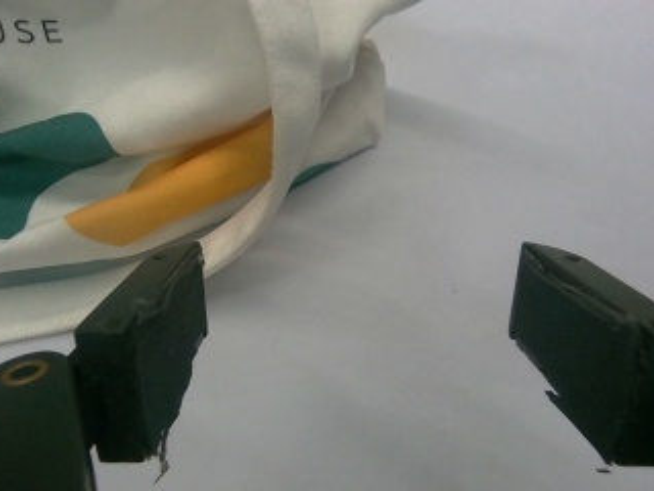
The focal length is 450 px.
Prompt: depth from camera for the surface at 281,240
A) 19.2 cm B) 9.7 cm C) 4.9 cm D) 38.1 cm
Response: A) 19.2 cm

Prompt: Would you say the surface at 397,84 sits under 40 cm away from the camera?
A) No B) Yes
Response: B) Yes

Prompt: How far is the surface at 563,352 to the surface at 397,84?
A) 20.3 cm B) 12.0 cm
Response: A) 20.3 cm

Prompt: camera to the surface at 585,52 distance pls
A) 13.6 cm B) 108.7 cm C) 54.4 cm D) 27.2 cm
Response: D) 27.2 cm

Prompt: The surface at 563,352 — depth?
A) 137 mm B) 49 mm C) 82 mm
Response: C) 82 mm

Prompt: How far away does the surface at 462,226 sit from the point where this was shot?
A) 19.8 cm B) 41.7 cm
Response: A) 19.8 cm

